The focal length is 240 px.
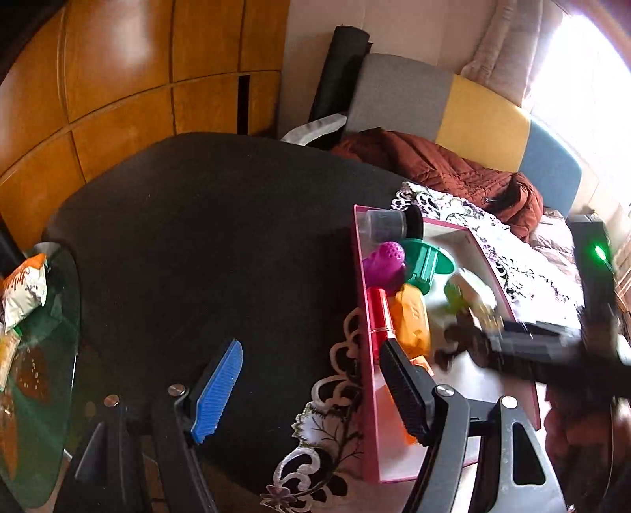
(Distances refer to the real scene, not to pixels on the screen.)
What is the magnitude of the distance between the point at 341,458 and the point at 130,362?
0.657 ft

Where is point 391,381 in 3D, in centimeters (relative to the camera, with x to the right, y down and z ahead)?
(3.5, 4.5, 9.3)

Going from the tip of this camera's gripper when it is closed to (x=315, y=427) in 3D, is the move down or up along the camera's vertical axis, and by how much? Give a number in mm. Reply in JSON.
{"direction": "down", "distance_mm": 79}

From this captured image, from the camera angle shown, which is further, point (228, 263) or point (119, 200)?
point (119, 200)

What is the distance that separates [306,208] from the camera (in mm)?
339

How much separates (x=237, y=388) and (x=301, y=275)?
0.435 ft

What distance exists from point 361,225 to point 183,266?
21.2 centimetres

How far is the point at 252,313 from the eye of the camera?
0.22 metres

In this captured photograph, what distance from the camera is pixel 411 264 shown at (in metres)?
0.24

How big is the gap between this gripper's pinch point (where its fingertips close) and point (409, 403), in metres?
0.07

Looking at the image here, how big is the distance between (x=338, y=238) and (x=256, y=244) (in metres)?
0.10

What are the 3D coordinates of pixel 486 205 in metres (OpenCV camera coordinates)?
(0.529, -0.211, 0.564)

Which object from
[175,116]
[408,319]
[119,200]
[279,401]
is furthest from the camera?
[175,116]

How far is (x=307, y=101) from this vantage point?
3.670 feet

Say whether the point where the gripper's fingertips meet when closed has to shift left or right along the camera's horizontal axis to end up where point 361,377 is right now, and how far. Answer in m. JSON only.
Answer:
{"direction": "right", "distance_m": 0.043}

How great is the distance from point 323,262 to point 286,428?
0.18m

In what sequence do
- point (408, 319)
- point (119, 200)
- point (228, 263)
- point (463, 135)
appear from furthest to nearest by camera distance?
point (463, 135) > point (119, 200) > point (228, 263) > point (408, 319)

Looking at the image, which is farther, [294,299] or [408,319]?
[294,299]

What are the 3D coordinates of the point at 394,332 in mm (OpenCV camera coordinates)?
(71, 48, 193)

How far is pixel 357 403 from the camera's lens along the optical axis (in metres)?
0.17

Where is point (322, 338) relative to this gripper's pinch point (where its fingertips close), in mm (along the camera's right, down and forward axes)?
(12, 21, 80)

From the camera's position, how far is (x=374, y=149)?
71.5 cm

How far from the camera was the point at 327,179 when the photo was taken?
0.41 metres

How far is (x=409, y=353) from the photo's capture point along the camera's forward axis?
193mm

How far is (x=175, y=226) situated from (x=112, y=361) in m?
0.20

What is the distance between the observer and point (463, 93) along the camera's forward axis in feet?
1.97

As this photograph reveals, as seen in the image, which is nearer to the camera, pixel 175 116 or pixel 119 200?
pixel 119 200
